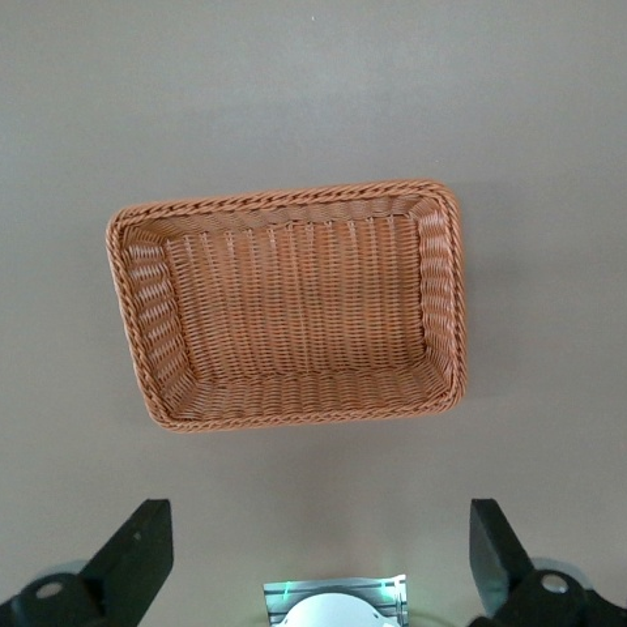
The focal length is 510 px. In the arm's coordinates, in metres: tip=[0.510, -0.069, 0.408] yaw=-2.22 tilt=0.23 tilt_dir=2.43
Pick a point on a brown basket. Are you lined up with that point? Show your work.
Brown basket: at (295, 306)
Spot straight below the gripper: (349, 258)
Gap right in the picture ≈ -0.061 m
Gap up in the picture ≈ -0.052 m
Picture right, in the arm's axes = (cos(yaw), sin(yaw)) = (cos(-2.22), sin(-2.22)) = (-0.605, -0.797)
Picture up, in the arm's axes = (-sin(yaw), cos(yaw)) = (0.797, -0.605)
Move = gap right × picture right + gap up × picture up = -0.061 × (-0.605, -0.797) + (-0.052) × (0.797, -0.605) = (-0.005, 0.080) m
Goal = tip + move = (0.510, -0.069) + (-0.005, 0.080) = (0.505, 0.011) m
Distance to move = √((-0.005)² + 0.080²) = 0.080 m
Lined up (within 0.02 m)? 0.080 ≥ 0.02, so no
